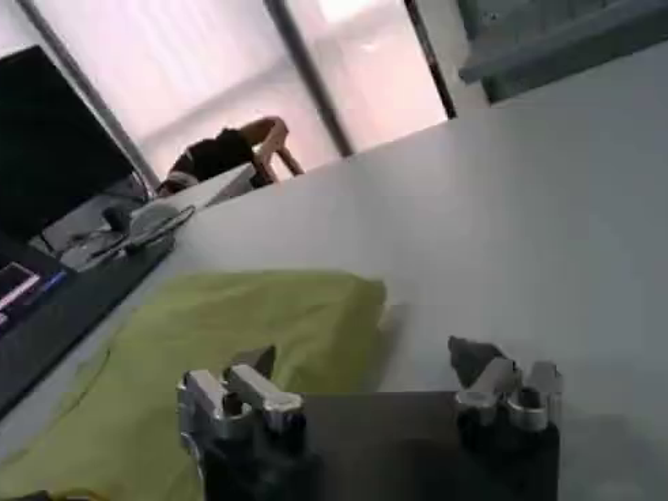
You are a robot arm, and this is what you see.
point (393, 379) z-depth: 23.0 centimeters
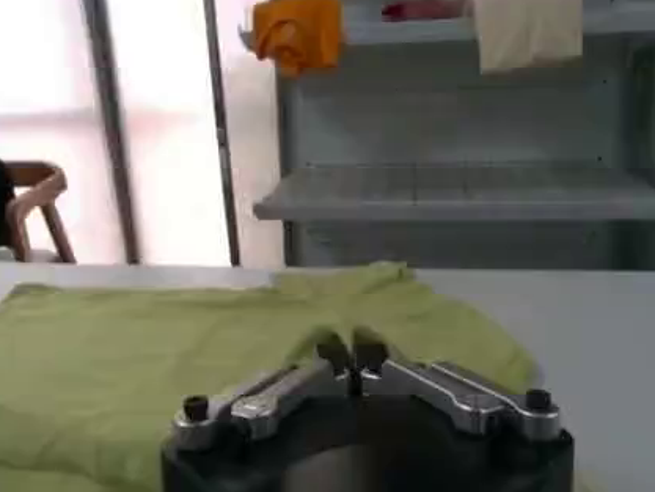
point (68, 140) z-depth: 192.1 centimeters
